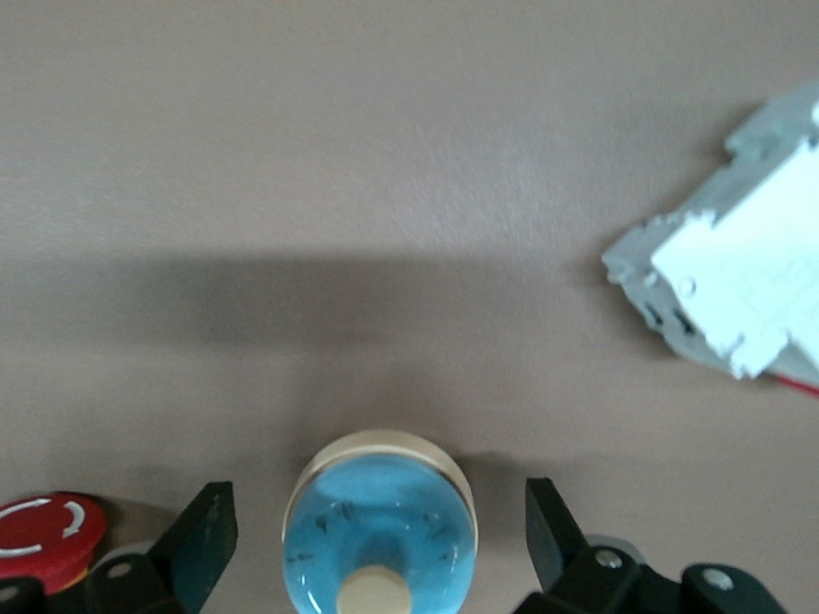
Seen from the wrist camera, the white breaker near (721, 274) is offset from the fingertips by 89mm right.
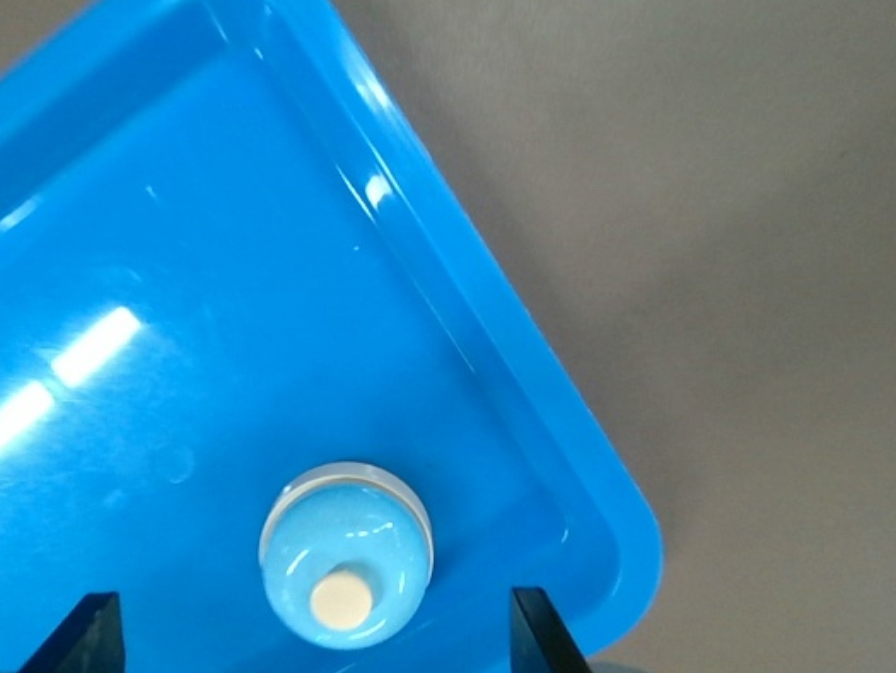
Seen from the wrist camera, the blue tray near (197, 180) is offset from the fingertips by 46mm left.
